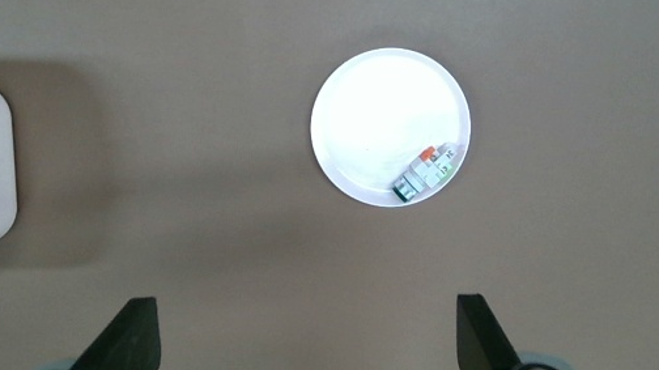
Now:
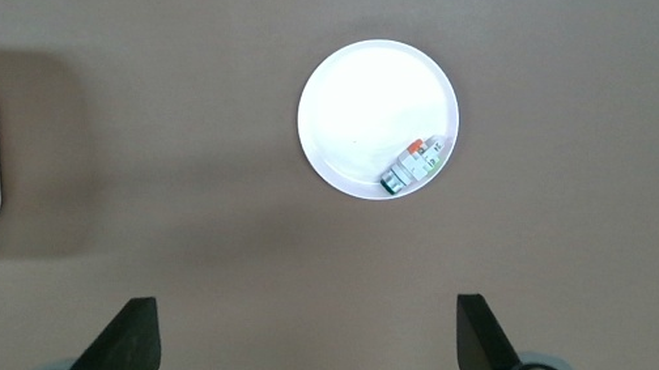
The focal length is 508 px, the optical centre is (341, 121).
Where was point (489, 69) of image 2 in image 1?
[500, 77]
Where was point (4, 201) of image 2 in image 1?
[20, 209]
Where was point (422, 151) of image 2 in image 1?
[435, 158]
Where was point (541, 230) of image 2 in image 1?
[553, 237]
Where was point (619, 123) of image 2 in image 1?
[630, 130]
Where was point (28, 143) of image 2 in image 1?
[43, 151]
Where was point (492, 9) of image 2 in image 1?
[502, 17]
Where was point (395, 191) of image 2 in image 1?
[408, 198]
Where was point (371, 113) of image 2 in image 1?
[383, 120]
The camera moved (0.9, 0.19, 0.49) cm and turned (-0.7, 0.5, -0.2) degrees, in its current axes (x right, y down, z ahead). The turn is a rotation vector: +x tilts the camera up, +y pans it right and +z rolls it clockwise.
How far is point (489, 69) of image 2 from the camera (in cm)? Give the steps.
Same point in image 1: (500, 77)
Lens distortion: small
Without the rotation = (500, 77) rotated by (0.7, -0.5, 0.2) degrees = (495, 71)
Disparity in x = 495 - 489 = 6 px, too small to triangulate
Depth ~ 58.9 cm
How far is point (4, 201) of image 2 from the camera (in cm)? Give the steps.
Same point in image 1: (20, 209)
Lens distortion: small
Without the rotation = (20, 209) rotated by (0.7, -0.5, 0.2) degrees = (14, 202)
Disparity in x = 14 - 4 = 10 px
Pixels from centre = 14 - 341 = -327 px
Depth = (focal length * move right - pixels from centre * move ahead) / disparity = (508 * 0.9 - (-327) * 0.49) / 10 = (457.2 - (-160.23)) / 10 = 617.43 / 10 = 61.7 cm
